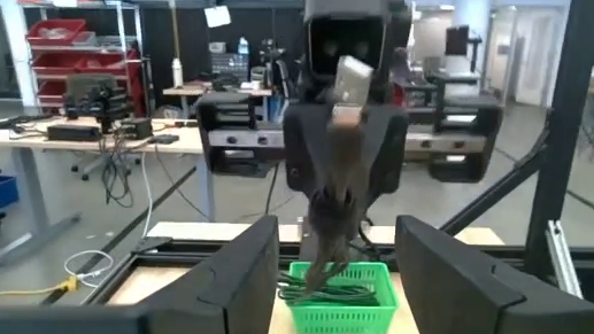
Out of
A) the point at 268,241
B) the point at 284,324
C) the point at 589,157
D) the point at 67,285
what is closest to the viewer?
the point at 268,241

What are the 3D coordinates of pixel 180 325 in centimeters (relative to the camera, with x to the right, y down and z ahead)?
(-1.3, 1.8, 4.2)

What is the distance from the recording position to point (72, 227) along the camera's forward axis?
270.2 centimetres

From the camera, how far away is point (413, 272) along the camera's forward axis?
9.2 centimetres

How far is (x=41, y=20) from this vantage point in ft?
14.435

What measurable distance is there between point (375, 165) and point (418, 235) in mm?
119

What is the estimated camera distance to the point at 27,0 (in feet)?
14.437

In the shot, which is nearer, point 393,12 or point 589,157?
point 393,12

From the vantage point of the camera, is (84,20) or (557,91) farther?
(84,20)

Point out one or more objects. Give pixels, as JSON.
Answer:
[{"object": "dark bundled USB cable", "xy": [333, 189]}]

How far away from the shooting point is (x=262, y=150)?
0.238 meters

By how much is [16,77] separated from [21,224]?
8.724 ft

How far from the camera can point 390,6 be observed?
0.206 m

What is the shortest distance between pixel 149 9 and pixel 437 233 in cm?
512.3

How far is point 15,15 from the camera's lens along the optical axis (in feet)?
14.700

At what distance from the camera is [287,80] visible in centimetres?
388.2

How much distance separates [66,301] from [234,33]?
3.487m

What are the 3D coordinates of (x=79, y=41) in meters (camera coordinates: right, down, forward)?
(-2.494, -1.440, 4.314)
